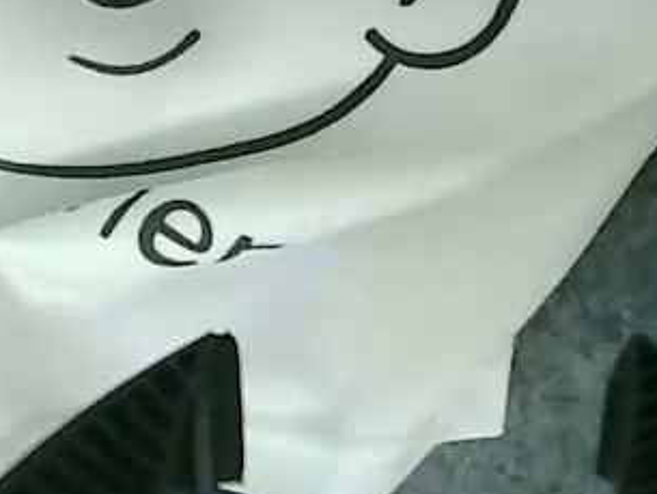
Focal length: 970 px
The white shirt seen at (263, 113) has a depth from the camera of 163 millimetres.
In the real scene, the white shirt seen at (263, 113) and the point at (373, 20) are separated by 24 millimetres, point to point.
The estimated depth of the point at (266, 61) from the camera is 159 millimetres.
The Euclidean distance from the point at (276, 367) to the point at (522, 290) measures 47 millimetres.
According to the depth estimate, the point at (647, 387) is 118 millimetres from the camera.
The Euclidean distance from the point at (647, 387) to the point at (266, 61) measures 79 millimetres.
